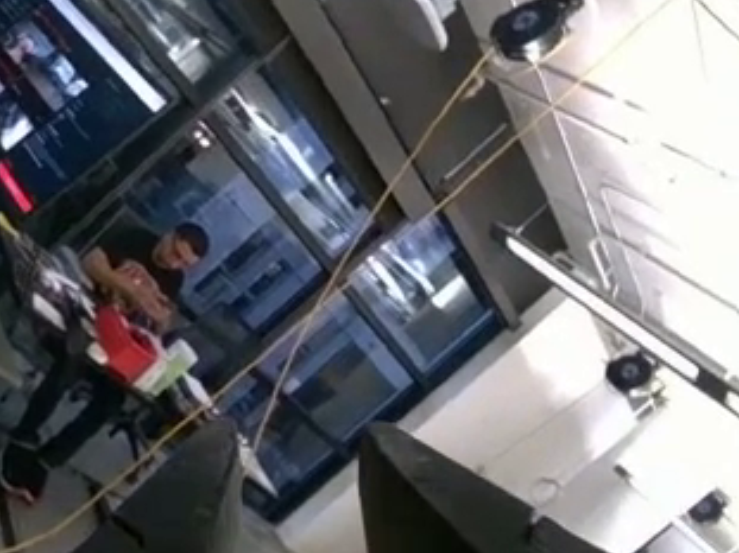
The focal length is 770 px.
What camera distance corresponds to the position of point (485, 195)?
4.478 meters

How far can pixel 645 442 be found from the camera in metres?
4.978

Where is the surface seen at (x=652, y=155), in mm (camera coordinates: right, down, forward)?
(1227, -532, 3701)

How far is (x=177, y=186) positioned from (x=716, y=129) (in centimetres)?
227.5

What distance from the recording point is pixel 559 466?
518.4cm

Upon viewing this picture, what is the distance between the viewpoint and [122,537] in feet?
0.219

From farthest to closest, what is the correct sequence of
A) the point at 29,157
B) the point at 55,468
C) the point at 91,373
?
the point at 55,468
the point at 91,373
the point at 29,157

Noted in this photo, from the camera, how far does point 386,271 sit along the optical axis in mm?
4571

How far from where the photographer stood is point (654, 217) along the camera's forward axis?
4060 millimetres

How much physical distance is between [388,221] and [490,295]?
1.000m

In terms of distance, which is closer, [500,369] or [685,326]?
[685,326]

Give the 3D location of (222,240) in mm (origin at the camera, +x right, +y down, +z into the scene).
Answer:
(-747, -179, 3826)

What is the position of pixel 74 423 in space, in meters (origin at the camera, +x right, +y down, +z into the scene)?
(-1.302, 0.651, 3.226)

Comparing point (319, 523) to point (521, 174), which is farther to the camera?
point (319, 523)

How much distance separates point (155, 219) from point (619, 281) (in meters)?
2.662

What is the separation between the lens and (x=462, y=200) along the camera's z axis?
14.492ft

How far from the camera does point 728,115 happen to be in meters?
3.120

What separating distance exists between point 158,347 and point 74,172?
1.677 meters

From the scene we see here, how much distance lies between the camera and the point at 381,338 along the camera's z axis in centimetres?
473.0

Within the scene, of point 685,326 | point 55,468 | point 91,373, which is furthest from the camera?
point 685,326

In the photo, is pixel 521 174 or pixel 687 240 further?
pixel 521 174

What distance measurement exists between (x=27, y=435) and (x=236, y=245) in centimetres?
138.8

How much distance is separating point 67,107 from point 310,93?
8.766ft
